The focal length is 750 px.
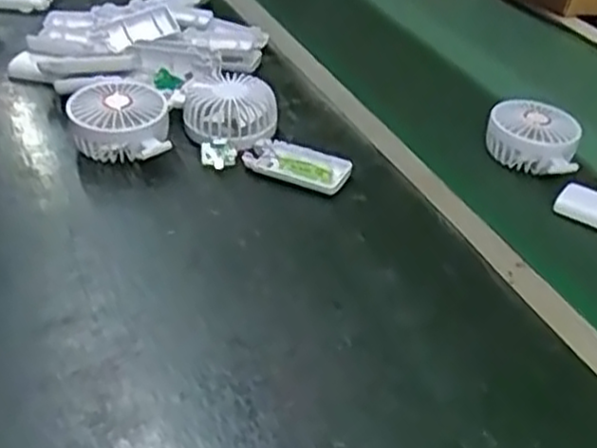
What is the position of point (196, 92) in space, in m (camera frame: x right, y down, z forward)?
(-0.097, -0.126, 0.724)

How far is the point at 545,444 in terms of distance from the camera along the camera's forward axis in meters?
0.46

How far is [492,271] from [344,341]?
0.463 feet

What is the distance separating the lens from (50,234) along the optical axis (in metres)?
0.60

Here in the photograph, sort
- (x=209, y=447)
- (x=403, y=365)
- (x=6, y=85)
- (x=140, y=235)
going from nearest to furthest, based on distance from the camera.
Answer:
(x=209, y=447) < (x=403, y=365) < (x=140, y=235) < (x=6, y=85)

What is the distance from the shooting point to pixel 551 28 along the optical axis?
104.0 cm

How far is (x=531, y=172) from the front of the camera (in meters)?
0.72

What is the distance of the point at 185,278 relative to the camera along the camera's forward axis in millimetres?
560

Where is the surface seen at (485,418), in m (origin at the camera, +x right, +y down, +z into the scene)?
(0.119, 0.124, 0.474)

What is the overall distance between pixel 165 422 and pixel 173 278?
125 millimetres

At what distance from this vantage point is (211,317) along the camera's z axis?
20.80 inches

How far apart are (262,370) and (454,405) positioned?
12.7 cm

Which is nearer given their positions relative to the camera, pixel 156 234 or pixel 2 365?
pixel 2 365

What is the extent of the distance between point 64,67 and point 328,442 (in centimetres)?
47.8

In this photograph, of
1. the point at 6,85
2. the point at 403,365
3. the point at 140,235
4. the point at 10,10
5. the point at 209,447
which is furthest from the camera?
the point at 10,10

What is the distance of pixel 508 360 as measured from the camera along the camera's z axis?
513 millimetres

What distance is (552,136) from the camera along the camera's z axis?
71.7cm

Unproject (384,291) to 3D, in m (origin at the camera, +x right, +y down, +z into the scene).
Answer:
(0.066, 0.052, 0.570)

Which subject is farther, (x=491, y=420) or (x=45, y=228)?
(x=45, y=228)

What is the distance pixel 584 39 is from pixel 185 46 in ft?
1.80

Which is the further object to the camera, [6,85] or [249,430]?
[6,85]

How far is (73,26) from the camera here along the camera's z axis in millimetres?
873

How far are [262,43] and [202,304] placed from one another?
0.43 metres
